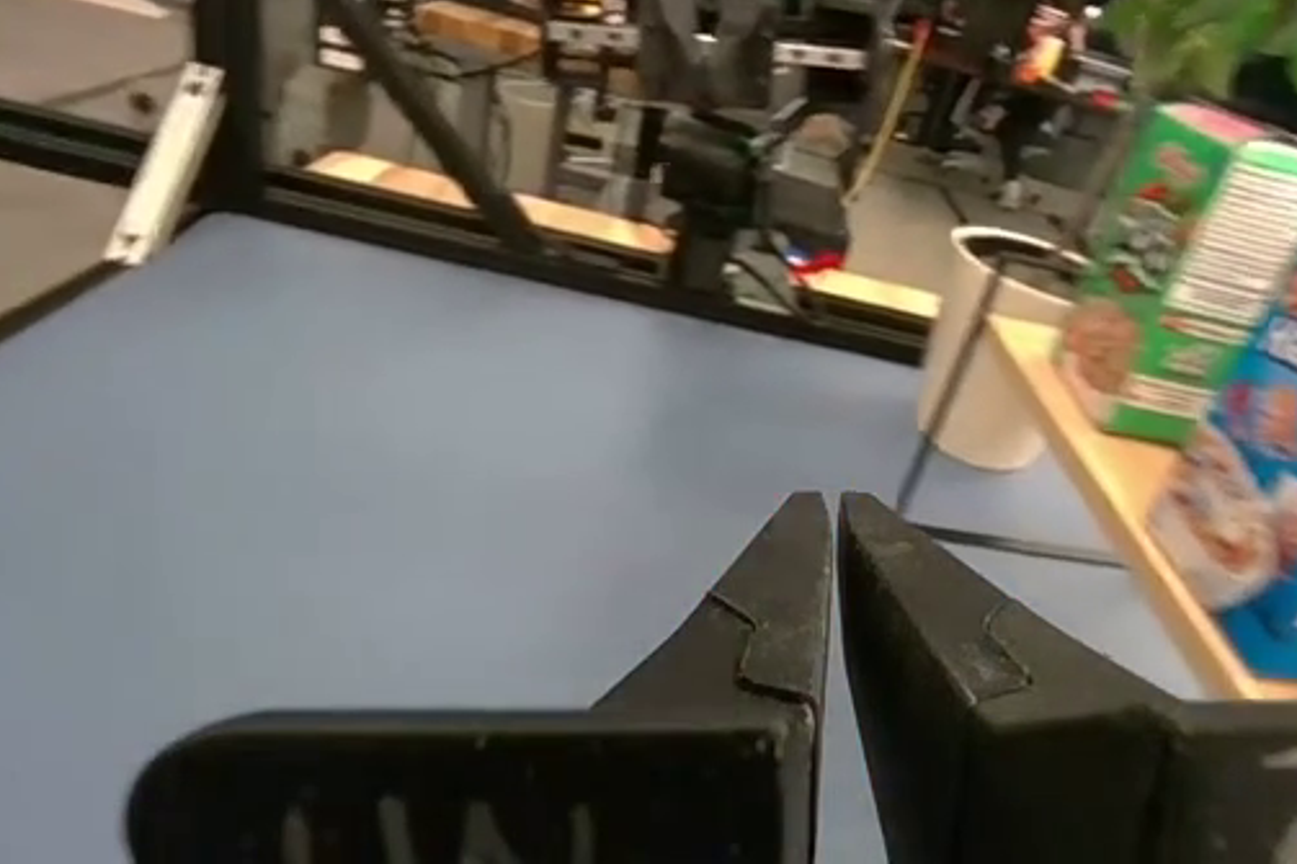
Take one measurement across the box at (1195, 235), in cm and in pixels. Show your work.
Real size ≈ 12.7 cm
Edge pixels: (1090, 417), (1259, 127)
Apparent size = √((1259 − 1090)² + (417 − 127)²) = 336 px
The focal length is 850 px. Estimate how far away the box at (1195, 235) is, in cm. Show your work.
Distance = focal length × real size / apparent size = 850 × 12.7 / 336 = 32.1 cm
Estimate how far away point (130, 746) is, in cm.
28.6
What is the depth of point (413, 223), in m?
0.686
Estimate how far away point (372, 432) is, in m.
0.470
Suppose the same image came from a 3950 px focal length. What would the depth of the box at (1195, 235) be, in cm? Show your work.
Distance = focal length × real size / apparent size = 3950 × 12.7 / 336 = 149.3 cm
